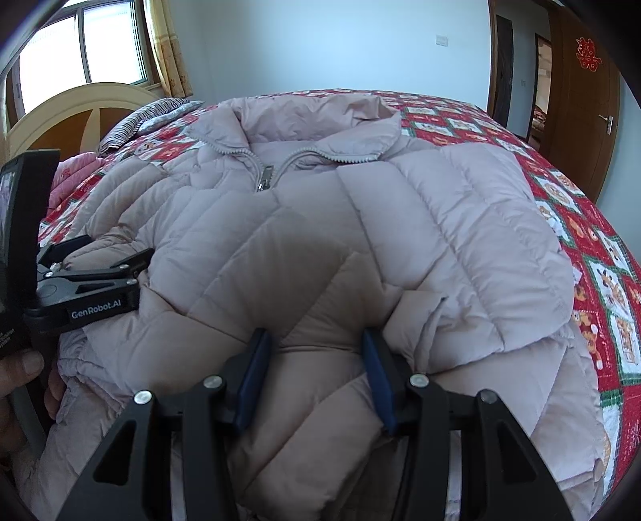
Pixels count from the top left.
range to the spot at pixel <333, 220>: 143 millimeters
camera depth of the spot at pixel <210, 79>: 1669 millimeters
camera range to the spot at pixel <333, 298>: 112 millimeters
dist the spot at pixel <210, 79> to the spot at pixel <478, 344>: 2690 millimeters
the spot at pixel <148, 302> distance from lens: 111 millimeters
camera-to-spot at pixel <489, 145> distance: 156 millimeters
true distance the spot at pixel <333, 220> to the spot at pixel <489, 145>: 170 millimeters
